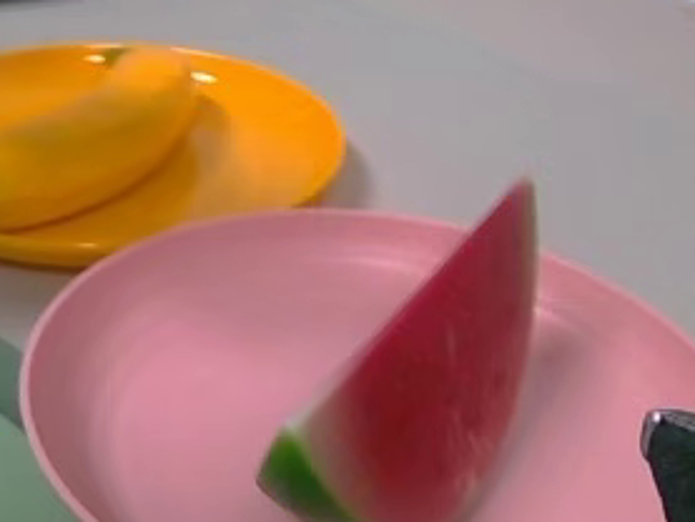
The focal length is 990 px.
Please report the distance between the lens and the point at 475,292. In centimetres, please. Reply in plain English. The z-distance from the camera to the point at 475,292 is 27.4 centimetres.
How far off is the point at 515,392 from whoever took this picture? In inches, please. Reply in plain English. Relative to the camera, the point at 515,392 sits at a depth of 11.4 inches.
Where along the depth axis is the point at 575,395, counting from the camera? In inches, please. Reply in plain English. Looking through the camera, the point at 575,395 is about 11.7 inches away.
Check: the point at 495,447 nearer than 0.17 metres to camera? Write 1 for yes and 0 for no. 0
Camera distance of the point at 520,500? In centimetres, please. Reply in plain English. From where the picture was taken, the point at 520,500 is about 25.8 centimetres away.
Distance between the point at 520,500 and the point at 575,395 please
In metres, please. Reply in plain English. Straight-line distance, the point at 520,500 to the point at 575,395: 0.050 metres.
